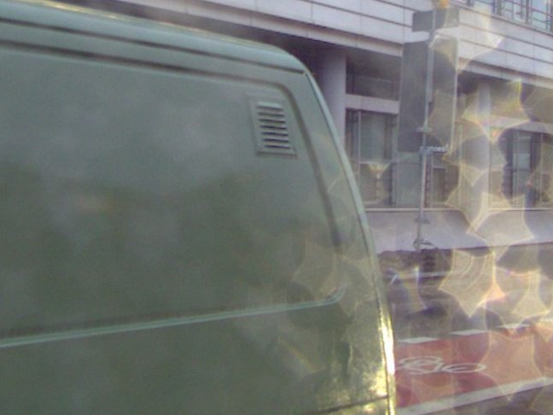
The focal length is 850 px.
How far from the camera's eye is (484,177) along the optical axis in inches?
863

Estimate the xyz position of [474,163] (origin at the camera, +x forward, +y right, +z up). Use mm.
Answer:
(21963, 4989, 1074)

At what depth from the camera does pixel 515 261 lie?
1903 cm

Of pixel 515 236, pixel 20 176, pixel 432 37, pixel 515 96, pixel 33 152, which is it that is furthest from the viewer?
pixel 515 96

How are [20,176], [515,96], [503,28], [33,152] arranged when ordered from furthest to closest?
1. [515,96]
2. [503,28]
3. [33,152]
4. [20,176]

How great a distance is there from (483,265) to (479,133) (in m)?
4.88

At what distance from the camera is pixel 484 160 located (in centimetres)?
2190

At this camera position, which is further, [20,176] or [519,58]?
[519,58]

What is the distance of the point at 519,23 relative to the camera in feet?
71.8

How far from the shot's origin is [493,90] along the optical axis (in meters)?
23.8

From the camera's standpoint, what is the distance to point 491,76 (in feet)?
71.5

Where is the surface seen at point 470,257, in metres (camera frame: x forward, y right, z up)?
(19.59, 4.37, -1.09)

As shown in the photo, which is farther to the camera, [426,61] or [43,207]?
[426,61]

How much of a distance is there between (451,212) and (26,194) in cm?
2087

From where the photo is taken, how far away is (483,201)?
2190cm

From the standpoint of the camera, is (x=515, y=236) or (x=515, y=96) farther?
(x=515, y=96)

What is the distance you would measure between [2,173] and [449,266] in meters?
15.2

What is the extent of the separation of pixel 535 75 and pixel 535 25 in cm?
126

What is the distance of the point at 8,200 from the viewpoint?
1313 mm

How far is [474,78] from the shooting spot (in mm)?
21886

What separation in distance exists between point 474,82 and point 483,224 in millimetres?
3476

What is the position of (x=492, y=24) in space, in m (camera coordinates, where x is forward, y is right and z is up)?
(20.92, 5.21, 4.28)

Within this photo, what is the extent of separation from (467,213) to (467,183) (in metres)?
0.80
